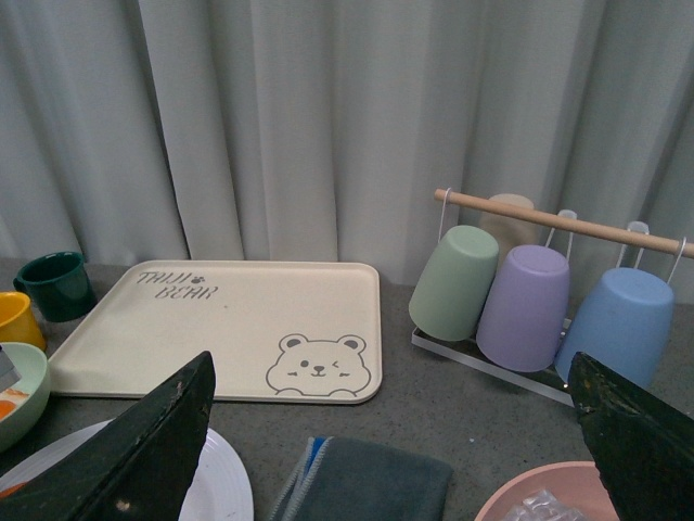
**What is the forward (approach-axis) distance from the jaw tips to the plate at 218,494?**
12.8 cm more.

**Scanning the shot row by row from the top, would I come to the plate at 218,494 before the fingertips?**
No.

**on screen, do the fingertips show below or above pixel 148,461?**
In the picture, the fingertips are above pixel 148,461.

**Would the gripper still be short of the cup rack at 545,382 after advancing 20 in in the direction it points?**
No

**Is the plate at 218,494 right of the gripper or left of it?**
Left.

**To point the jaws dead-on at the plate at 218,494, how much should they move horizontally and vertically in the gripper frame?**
The alignment correction needed for the plate at 218,494 in the tool frame is 11.1 cm left and 25.9 cm down.

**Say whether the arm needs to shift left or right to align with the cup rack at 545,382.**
Right, no doubt.

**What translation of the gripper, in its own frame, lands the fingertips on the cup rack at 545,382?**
It's 20.0 cm right, 26.3 cm down and 25.5 cm forward.

